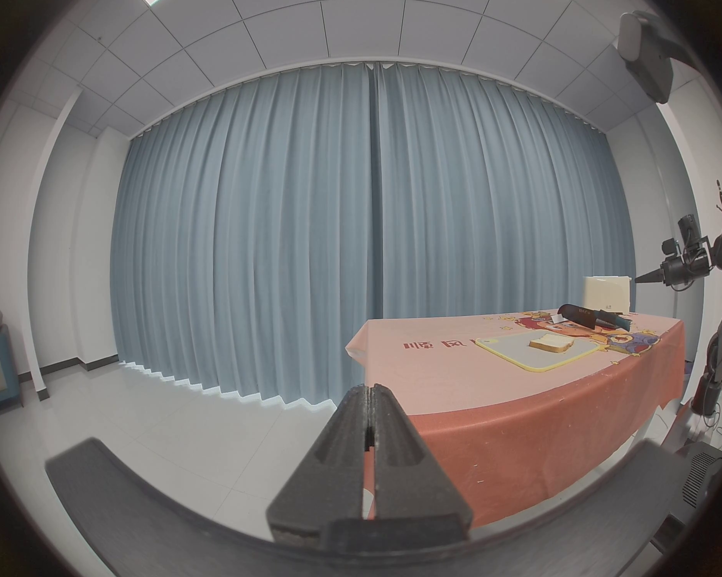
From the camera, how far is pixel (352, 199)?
Approximately 1.22 m.
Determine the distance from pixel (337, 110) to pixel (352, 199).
Approximately 0.77 m.
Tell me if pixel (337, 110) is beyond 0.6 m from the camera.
Yes.
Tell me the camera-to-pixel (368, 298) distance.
Approximately 1.22 m.
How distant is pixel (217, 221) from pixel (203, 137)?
Approximately 0.87 m.
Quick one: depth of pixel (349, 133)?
Approximately 1.21 m.
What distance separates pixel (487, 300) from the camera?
Approximately 1.24 m.
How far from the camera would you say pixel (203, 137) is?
Approximately 1.21 m.
